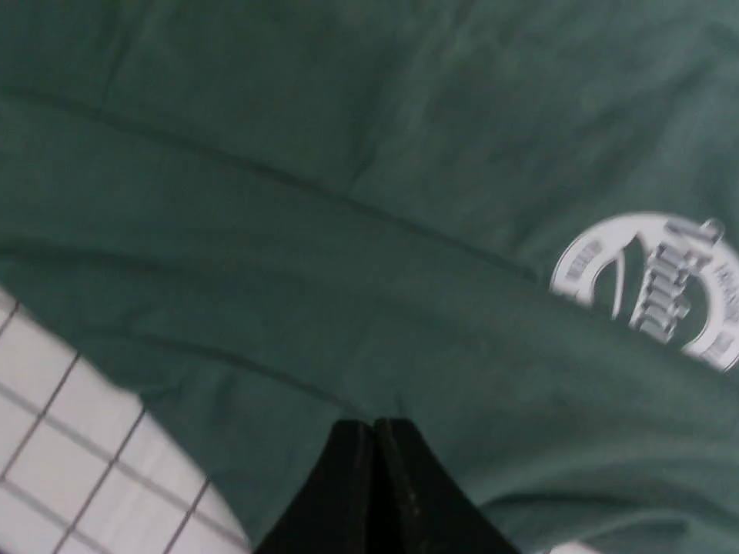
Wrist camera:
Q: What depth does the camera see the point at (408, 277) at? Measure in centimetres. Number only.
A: 33.2
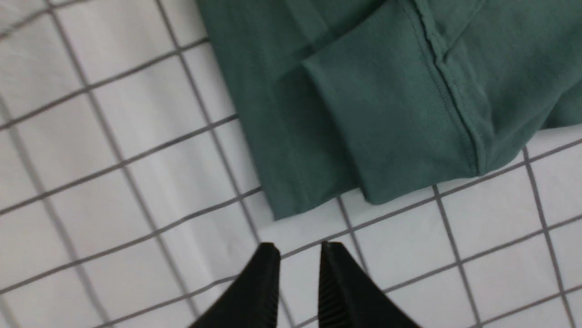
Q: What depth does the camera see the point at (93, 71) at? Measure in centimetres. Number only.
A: 20.9
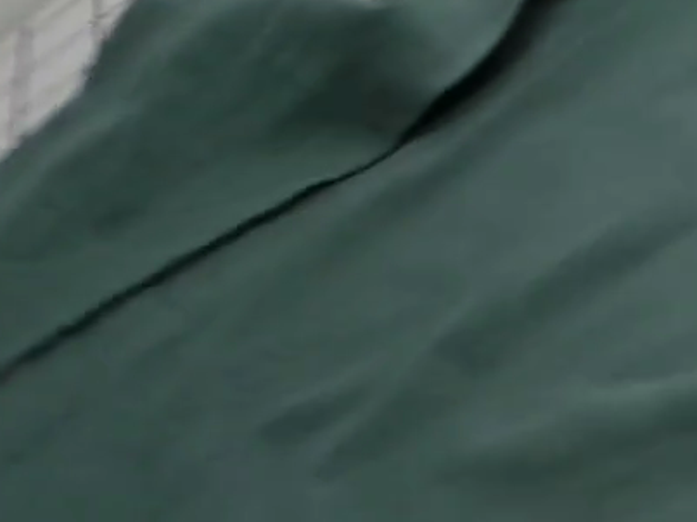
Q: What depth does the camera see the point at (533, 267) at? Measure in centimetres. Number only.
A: 39.7
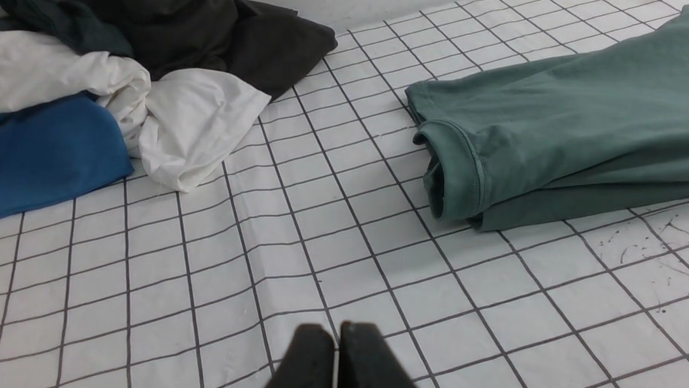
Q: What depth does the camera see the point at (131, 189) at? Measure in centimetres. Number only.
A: 63.6
